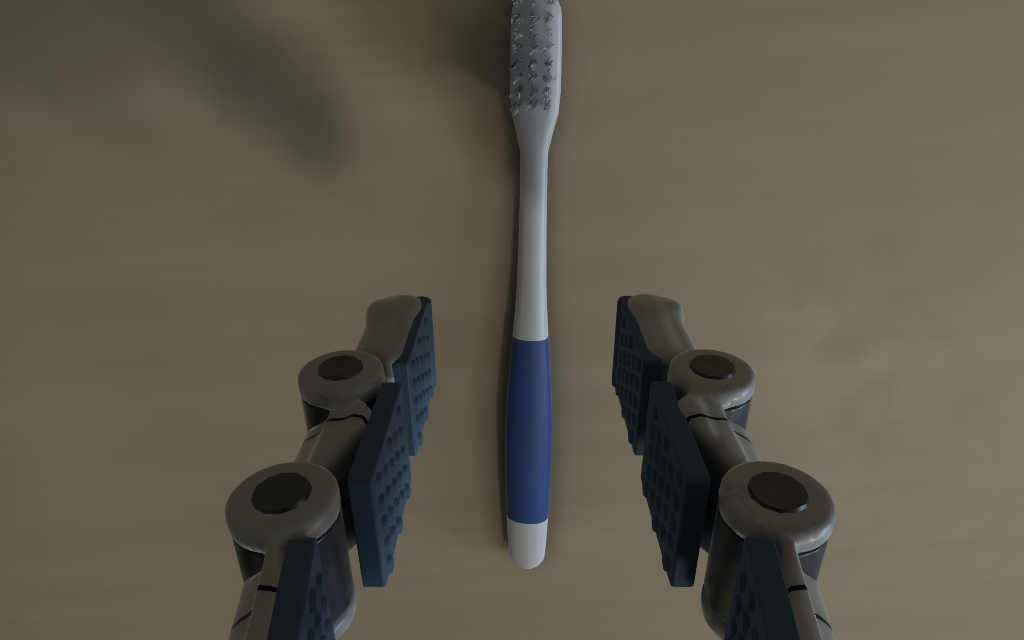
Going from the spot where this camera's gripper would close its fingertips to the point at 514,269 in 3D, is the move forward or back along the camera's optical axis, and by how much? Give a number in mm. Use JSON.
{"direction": "forward", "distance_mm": 66}

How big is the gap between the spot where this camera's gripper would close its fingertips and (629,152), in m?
0.082

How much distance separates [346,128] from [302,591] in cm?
13.7

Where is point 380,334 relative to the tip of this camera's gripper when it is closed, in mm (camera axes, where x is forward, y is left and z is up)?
(-5, 28, 10)

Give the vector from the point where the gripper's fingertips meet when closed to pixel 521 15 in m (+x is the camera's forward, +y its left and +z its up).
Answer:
(0.031, 0.000, 0.088)

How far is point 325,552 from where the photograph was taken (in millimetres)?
93

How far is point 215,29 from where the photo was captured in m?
0.177

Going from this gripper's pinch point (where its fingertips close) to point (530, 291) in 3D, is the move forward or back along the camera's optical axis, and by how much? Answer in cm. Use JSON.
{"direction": "forward", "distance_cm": 6.1}

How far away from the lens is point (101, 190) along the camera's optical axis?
19.7 cm

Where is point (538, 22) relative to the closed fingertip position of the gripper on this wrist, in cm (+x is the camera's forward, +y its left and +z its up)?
(3.1, -0.4, 8.6)

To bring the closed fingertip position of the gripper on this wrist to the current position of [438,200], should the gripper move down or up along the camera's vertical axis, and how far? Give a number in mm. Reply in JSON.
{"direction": "up", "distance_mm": 47}

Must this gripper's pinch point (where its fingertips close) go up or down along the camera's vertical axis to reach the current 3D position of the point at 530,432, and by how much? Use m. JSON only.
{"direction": "down", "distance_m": 0.023}

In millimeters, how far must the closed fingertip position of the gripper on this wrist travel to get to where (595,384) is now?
87

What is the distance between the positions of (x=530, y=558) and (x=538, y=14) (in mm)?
176

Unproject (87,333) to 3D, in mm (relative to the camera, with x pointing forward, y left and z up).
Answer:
(219, 134, -4)

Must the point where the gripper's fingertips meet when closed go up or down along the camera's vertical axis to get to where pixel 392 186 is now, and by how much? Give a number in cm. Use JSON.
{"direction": "up", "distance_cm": 5.0}

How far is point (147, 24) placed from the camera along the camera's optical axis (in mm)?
177

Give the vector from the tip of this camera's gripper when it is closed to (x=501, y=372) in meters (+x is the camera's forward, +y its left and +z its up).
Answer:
(0.082, 0.006, -0.004)

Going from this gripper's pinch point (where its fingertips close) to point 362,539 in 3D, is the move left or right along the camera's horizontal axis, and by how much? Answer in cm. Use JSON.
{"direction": "left", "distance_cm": 2.5}
